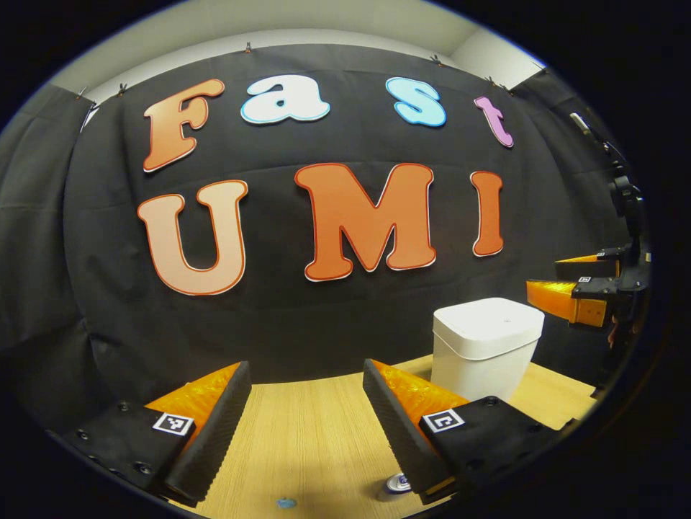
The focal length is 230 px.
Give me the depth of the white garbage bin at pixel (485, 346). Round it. approx. 0.32m
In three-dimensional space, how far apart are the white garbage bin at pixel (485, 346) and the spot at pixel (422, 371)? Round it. approx. 0.35m
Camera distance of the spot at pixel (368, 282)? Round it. approx. 0.57m
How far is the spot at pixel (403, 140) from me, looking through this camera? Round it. approx. 0.55m
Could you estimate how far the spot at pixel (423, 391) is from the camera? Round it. approx. 0.10m
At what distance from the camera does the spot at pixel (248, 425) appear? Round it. approx. 0.38m
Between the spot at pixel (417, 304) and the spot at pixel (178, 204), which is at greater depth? the spot at pixel (417, 304)
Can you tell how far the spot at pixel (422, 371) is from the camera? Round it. approx. 0.60m
